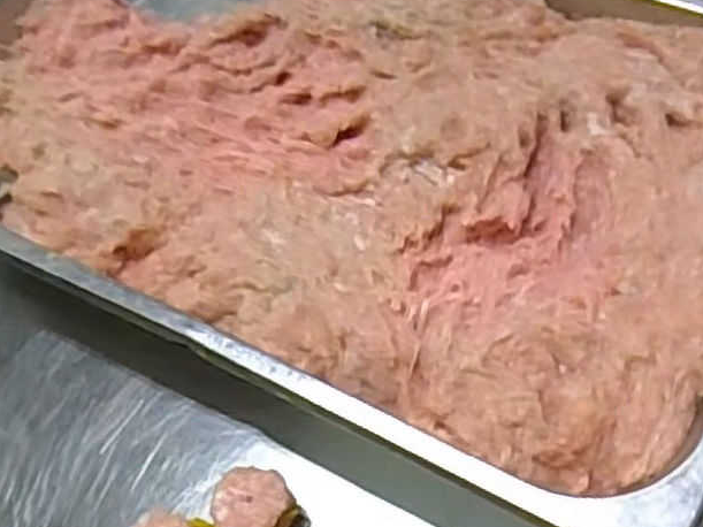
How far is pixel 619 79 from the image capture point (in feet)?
1.676

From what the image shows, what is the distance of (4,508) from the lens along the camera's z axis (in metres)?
0.472

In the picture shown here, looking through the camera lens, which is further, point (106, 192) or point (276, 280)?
point (106, 192)

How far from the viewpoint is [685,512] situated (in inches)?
13.46

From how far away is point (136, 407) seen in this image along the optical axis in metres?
0.495

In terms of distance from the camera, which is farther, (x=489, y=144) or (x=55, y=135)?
(x=55, y=135)

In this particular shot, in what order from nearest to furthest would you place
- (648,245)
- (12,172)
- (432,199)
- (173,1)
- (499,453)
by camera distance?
(499,453), (648,245), (432,199), (12,172), (173,1)

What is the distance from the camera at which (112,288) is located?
17.88 inches

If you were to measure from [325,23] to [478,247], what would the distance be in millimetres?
195

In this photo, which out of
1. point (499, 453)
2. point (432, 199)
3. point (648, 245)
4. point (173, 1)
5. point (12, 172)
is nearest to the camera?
point (499, 453)

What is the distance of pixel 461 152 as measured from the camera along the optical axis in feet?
1.643

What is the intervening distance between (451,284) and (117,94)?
0.837 feet

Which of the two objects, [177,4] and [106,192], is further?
[177,4]

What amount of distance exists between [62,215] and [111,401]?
10.7 cm

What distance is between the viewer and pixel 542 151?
0.520m

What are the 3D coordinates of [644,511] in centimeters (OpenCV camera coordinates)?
(12.2, 10.3, 34.7)

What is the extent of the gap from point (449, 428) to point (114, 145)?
274mm

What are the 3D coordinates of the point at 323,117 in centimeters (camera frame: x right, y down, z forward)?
(-1.6, -8.9, 55.4)

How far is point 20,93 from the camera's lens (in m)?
0.587

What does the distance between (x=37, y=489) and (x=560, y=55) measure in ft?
1.266

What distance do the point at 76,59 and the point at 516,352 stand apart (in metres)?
0.362

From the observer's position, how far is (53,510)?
466 millimetres

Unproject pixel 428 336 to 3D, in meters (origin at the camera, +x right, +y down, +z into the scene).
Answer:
(0.038, 0.036, 0.426)
